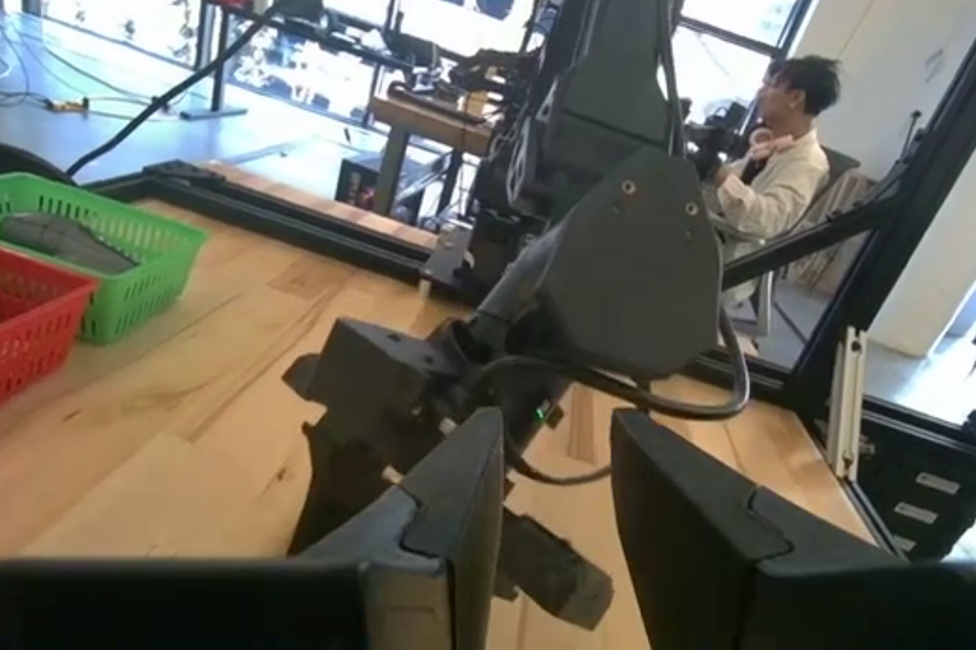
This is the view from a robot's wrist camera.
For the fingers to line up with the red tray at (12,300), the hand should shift 30.9 cm to the left.
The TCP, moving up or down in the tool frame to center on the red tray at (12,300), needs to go 5.7 cm down.
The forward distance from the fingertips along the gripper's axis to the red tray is 24.4 cm.
